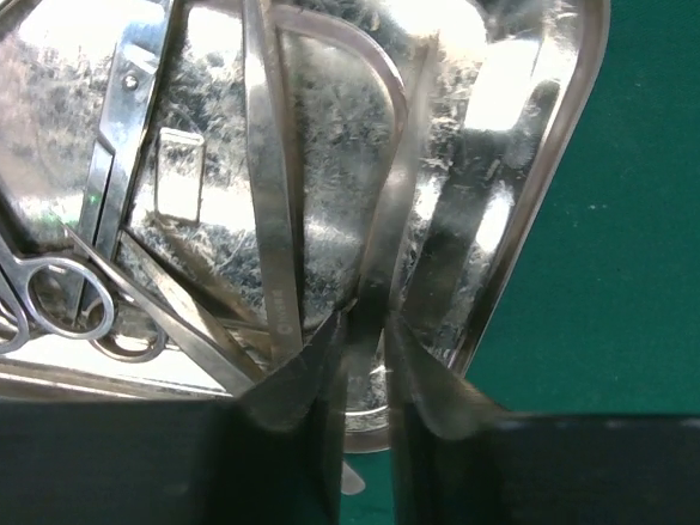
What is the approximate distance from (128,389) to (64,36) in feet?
0.36

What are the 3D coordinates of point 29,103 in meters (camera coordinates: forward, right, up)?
(0.122, -0.081, 0.040)

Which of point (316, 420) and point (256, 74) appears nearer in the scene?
point (316, 420)

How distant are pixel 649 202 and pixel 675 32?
0.146 ft

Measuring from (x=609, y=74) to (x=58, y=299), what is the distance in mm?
170

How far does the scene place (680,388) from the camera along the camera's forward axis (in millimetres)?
162

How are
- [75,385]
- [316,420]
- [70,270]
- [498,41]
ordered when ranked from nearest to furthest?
[316,420]
[498,41]
[70,270]
[75,385]

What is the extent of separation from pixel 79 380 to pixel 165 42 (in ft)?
0.38

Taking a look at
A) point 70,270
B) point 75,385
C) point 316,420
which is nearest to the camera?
point 316,420

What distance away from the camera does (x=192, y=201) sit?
0.437 feet

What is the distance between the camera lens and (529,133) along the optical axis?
123 millimetres

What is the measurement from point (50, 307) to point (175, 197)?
5.8cm

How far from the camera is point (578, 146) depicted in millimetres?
125

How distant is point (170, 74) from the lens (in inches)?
4.57

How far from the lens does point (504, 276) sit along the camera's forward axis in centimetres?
14.2

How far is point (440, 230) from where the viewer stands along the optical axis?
0.448 ft

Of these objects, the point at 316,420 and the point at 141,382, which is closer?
the point at 316,420

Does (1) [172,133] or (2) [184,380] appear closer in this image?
(1) [172,133]

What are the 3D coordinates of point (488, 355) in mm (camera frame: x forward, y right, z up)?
(157, 47, -32)

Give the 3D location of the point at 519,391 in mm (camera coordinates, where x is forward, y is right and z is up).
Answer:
(164, 61, -46)

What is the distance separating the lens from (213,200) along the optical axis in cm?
13.3

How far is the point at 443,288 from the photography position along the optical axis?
0.14 m
